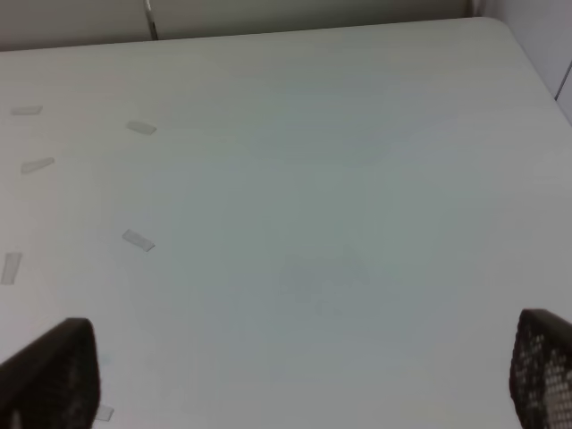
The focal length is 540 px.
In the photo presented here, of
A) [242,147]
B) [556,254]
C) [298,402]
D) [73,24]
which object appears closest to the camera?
[298,402]

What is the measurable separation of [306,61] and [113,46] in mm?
241

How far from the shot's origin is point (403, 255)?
45.4 centimetres

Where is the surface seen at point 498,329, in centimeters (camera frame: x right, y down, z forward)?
(15.6, 8.5, 40.7)

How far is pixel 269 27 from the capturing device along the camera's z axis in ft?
2.323

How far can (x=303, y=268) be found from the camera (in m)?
0.447

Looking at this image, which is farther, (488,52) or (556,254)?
(488,52)

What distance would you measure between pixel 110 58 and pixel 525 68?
48.2 centimetres

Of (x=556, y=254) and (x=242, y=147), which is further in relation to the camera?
(x=242, y=147)

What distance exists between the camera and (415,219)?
0.478m

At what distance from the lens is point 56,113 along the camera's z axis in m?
0.587

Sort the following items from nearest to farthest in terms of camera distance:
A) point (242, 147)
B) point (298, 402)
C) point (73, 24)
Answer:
point (298, 402), point (242, 147), point (73, 24)

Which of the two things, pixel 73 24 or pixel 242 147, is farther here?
pixel 73 24

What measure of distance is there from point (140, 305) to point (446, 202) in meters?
0.277

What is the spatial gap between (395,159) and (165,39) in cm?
36.0

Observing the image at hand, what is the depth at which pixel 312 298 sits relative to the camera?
0.429 meters

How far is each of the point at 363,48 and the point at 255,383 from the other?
1.412 ft

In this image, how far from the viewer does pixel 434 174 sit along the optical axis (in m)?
0.513

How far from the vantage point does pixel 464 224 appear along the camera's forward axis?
473 mm

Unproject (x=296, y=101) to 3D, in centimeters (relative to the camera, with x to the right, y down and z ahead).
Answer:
(0.9, -12.3, 59.0)

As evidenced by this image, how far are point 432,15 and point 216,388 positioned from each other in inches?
21.97

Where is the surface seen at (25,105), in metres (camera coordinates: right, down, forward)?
(-0.286, -0.119, 0.599)

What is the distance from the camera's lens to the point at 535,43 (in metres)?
0.617
